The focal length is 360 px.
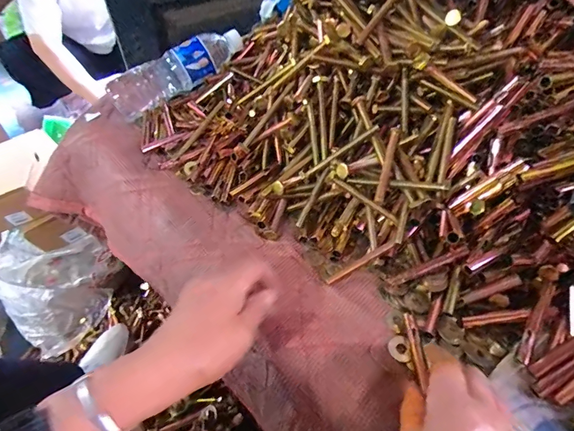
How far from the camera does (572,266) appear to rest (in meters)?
0.346

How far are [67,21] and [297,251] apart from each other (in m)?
1.081

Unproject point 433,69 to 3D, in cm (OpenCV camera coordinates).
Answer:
(15.7, -15.6, 39.0)

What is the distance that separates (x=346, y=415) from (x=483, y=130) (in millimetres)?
317

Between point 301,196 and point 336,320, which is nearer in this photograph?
point 336,320

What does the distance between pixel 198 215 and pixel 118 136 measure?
227 millimetres

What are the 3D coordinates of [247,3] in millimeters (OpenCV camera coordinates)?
(-87, -472, 815)

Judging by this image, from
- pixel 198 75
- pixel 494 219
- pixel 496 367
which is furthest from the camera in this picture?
pixel 198 75

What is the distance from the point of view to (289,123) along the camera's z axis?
17.42 inches

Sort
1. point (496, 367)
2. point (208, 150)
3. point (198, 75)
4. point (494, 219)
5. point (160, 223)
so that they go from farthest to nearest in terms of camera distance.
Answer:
point (198, 75), point (208, 150), point (160, 223), point (494, 219), point (496, 367)

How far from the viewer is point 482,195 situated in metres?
0.385

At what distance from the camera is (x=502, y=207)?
0.358 metres

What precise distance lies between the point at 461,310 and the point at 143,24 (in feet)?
2.338

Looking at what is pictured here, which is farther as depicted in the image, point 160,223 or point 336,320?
point 160,223

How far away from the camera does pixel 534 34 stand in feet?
1.393

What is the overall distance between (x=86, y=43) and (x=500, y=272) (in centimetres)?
126.3

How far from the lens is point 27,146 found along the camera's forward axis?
739 millimetres

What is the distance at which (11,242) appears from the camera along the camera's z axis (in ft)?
2.466

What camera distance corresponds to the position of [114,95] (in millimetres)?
554

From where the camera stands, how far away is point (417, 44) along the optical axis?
39.3cm

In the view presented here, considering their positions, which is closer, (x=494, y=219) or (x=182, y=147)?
(x=494, y=219)

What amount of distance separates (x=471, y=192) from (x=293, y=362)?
0.256 meters

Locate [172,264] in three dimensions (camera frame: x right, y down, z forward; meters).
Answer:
(-0.135, 0.058, 0.430)
